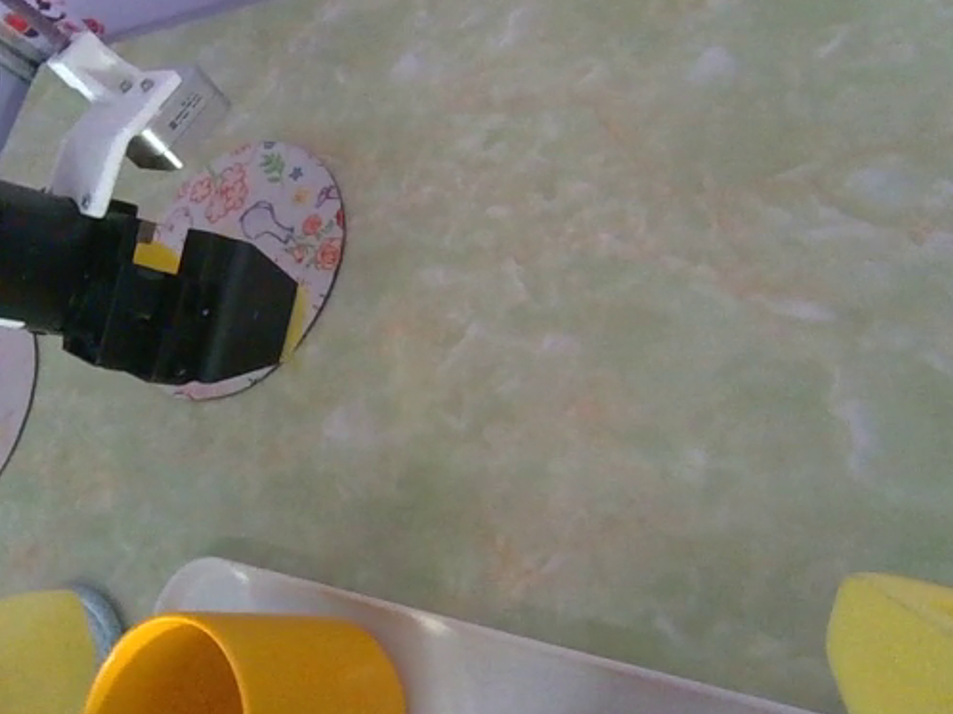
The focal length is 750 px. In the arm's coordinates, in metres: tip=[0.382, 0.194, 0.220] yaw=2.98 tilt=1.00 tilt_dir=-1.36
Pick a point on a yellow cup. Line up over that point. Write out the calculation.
Yellow cup: at (203, 697)
Spot straight below the gripper: (755, 663)
Gap right in the image: about -0.206 m
Gap up in the image: about -0.007 m
Image right, in the arm's axes = (cos(yaw), sin(yaw)) = (cos(2.98), sin(2.98)) = (-0.987, 0.161)
Image up, in the arm's axes = (-sin(yaw), cos(yaw)) = (-0.161, -0.987)
Move = gap right * image right + gap up * image up = -0.206 * (-0.987, 0.161) + (-0.007) * (-0.161, -0.987) = (0.204, -0.026) m
New position = tip + move = (0.382, 0.194) + (0.204, -0.026) = (0.586, 0.168) m
Distance to move = sqrt(0.204^2 + (-0.026)^2) = 0.206 m
Lined up before moving (within 0.02 m)? 0.206 >= 0.02, so no
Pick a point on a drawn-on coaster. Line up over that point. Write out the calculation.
Drawn-on coaster: at (268, 192)
Spot straight below the gripper: (755, 663)
Gap right in the image: about -0.236 m
Gap up in the image: about 0.280 m
Image right, in the arm's axes = (cos(yaw), sin(yaw)) = (cos(2.98), sin(2.98)) = (-0.987, 0.161)
Image up, in the arm's axes = (-sin(yaw), cos(yaw)) = (-0.161, -0.987)
Move = gap right * image right + gap up * image up = -0.236 * (-0.987, 0.161) + 0.280 * (-0.161, -0.987) = (0.188, -0.314) m
New position = tip + move = (0.382, 0.194) + (0.188, -0.314) = (0.570, -0.120) m
Distance to move = sqrt(0.188^2 + (-0.314)^2) = 0.366 m
Lined up before moving (within 0.02 m)? 0.366 >= 0.02, so no
